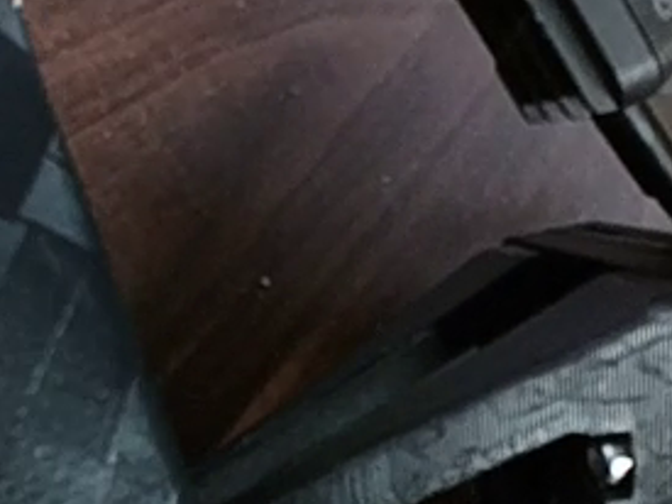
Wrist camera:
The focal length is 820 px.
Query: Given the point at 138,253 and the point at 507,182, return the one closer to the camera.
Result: the point at 138,253
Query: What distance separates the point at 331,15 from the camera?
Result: about 18.7 cm
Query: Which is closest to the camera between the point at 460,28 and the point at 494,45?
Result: the point at 494,45
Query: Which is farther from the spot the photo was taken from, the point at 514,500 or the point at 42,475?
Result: the point at 514,500
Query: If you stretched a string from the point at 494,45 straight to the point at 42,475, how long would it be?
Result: about 9.4 cm
